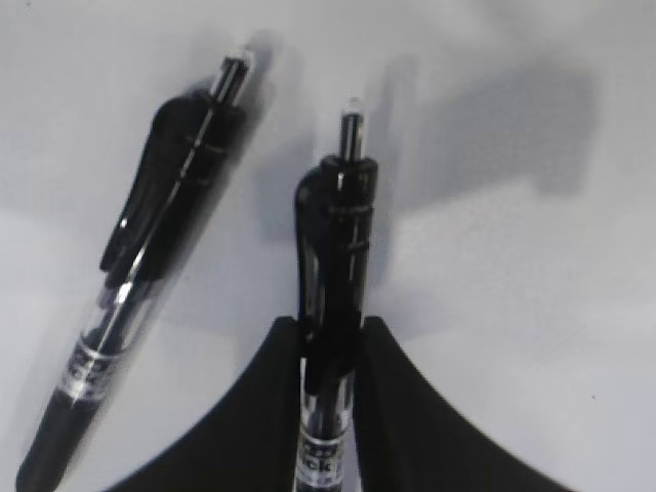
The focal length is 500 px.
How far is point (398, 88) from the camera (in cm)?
10.5
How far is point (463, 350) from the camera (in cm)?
13.6
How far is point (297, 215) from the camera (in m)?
0.107
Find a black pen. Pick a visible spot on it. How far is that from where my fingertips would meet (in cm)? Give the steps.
Where the fingertips would meet: at (325, 332), depth ≈ 12.1 cm
Black pen: at (335, 194), depth ≈ 10.0 cm
Forward = object depth − fingertip depth = 10.0 − 12.1 = -2.1 cm
Right of the fingertips ≈ 0.2 cm
Down from the fingertips ≈ -3.2 cm
Distance = √(forward² + right² + down²) = √((-2.1)² + 0.2² + (-3.2)²) = 3.8 cm
